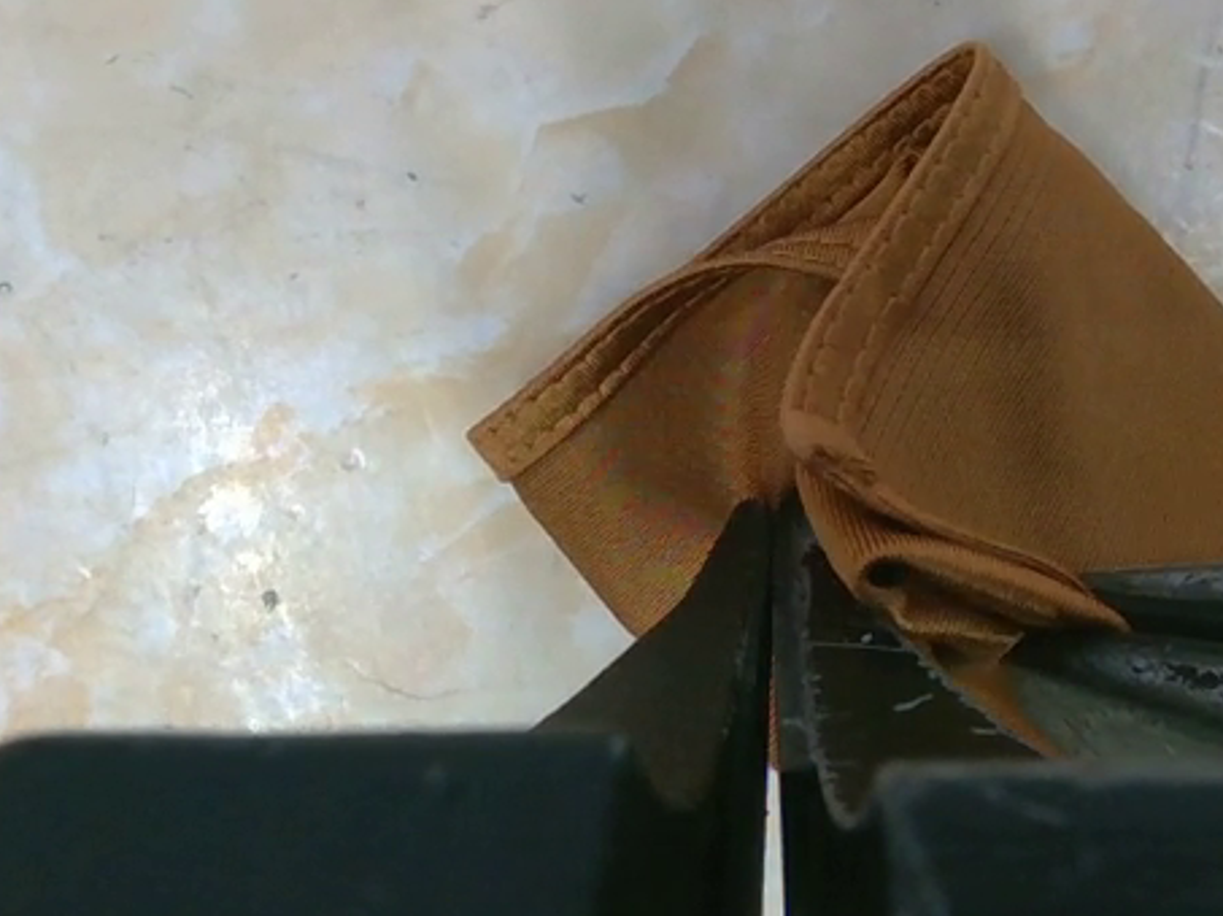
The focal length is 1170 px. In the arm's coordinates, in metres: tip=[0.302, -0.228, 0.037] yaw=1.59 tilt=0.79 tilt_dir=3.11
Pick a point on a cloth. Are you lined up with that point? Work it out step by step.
Cloth: at (938, 355)
Spot straight below the gripper: (769, 504)
Offset right in the picture ≈ 0.016 m
Offset up in the picture ≈ 0.024 m
Picture right, in the arm's axes = (cos(yaw), sin(yaw)) = (cos(1.59), sin(1.59)) = (-0.019, 1.000)
Picture up, in the arm's axes = (-sin(yaw), cos(yaw)) = (-1.000, -0.019)
Move = offset right × picture right + offset up × picture up = 0.016 × (-0.019, 1.000) + 0.024 × (-1.000, -0.019) = (-0.024, 0.016) m
Target = tip + move = (0.302, -0.228) + (-0.024, 0.016) = (0.278, -0.212) m
Length of the move = √((-0.024)² + 0.016²) = 0.029 m
Lined up (within 0.02 m)? 0.029 ≥ 0.02, so no
